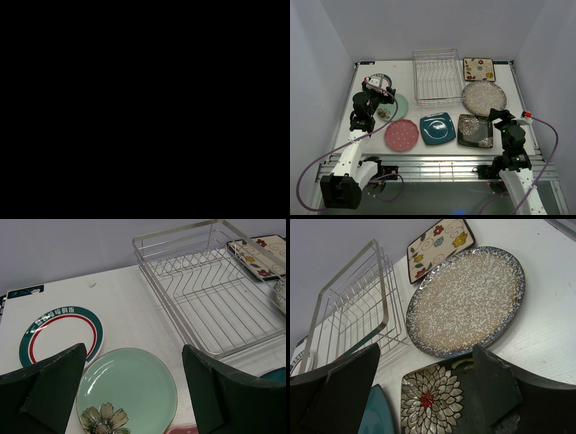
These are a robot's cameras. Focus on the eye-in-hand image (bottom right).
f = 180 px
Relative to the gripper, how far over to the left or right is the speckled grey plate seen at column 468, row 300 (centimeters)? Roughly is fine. I'd say 8 cm to the right.
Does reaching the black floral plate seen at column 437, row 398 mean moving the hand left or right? right
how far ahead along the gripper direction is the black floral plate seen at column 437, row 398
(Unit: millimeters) Around 21 mm forward.
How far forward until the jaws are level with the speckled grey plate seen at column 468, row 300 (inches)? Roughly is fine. About 8 in along the axis.
